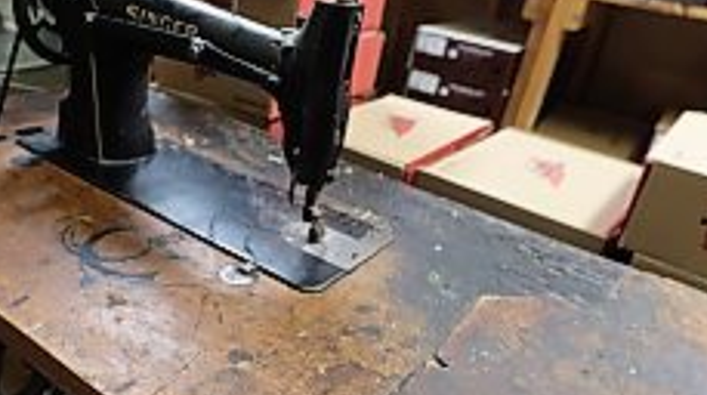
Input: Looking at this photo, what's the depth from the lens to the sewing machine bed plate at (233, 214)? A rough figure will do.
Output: about 85 cm
